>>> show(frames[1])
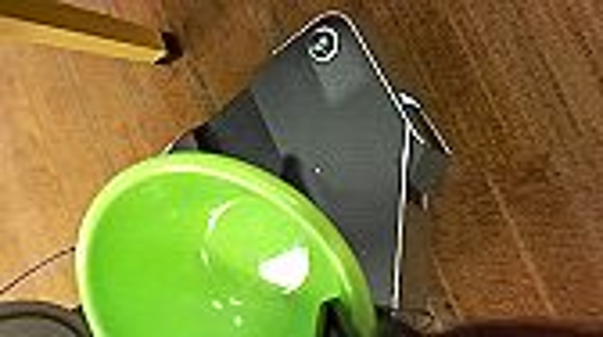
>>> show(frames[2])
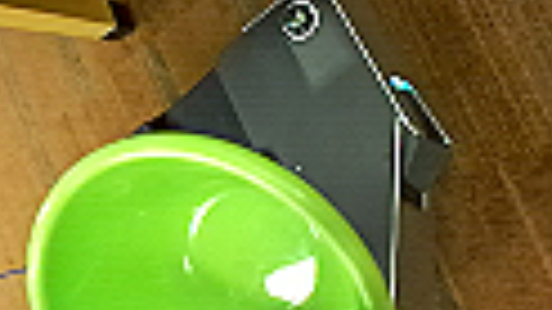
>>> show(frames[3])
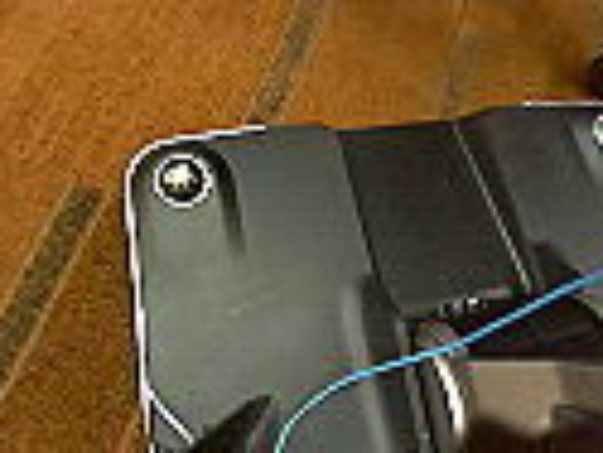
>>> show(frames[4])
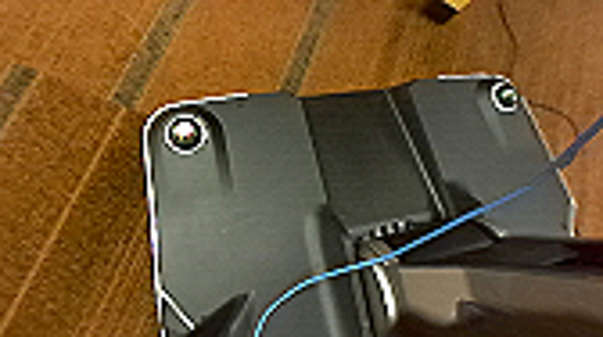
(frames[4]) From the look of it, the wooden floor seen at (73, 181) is 25.9 inches from the camera.
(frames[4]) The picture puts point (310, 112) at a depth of 21.0 inches.
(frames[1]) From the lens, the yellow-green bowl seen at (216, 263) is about 6.7 inches away.
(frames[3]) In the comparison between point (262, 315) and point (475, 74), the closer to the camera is point (262, 315).
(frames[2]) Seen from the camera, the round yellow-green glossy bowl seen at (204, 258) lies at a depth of 6.8 inches.
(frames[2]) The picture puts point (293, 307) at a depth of 6.4 inches.
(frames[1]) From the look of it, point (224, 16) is 38.5 inches from the camera.
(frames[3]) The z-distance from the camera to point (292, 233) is 17.3 inches.
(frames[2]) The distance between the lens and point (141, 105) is 45.8 inches.
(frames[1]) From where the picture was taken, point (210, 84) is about 40.9 inches away.
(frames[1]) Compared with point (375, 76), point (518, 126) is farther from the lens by 6.0 inches.
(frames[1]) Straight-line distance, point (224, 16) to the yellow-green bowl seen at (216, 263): 38.3 inches.
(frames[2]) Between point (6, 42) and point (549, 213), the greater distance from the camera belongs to point (6, 42).
